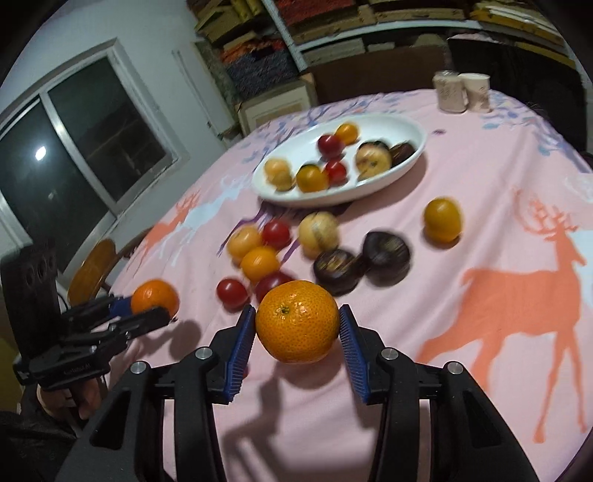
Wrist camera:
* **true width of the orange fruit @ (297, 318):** 43 millimetres
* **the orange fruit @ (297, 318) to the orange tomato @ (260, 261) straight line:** 102 millimetres
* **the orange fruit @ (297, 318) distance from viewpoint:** 105 millimetres
